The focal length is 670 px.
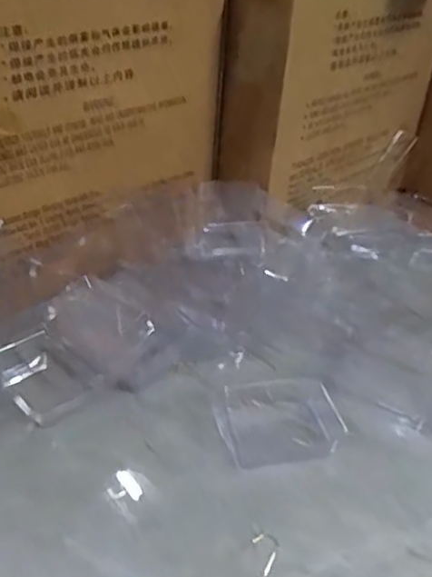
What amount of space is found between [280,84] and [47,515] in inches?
15.59

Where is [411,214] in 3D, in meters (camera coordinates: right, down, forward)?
(0.224, -0.085, 0.770)

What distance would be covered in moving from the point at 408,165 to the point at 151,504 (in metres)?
0.557

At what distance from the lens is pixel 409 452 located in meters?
0.478

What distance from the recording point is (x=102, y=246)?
609 millimetres

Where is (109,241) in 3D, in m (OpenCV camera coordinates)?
(-0.099, -0.044, 0.612)

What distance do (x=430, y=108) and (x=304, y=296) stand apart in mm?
360

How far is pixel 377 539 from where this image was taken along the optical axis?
418mm

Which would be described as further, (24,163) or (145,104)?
(145,104)

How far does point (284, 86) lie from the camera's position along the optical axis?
588mm

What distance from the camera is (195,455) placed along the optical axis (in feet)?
1.526

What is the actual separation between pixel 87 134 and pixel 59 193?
55 millimetres

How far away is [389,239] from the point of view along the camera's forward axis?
693mm

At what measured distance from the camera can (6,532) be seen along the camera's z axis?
403 millimetres

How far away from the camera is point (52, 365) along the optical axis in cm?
52.8

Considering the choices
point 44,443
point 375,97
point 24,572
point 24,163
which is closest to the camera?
point 24,572

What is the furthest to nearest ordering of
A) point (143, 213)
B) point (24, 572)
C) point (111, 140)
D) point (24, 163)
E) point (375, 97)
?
point (375, 97), point (143, 213), point (111, 140), point (24, 163), point (24, 572)

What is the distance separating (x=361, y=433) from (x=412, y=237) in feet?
0.978

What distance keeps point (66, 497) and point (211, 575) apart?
4.10 inches

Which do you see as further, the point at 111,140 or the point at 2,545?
the point at 111,140

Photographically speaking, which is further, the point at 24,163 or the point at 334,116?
the point at 334,116

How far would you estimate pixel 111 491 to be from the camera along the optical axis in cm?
42.9

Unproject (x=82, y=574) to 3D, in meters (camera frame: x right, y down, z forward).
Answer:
(-0.076, 0.162, 0.386)
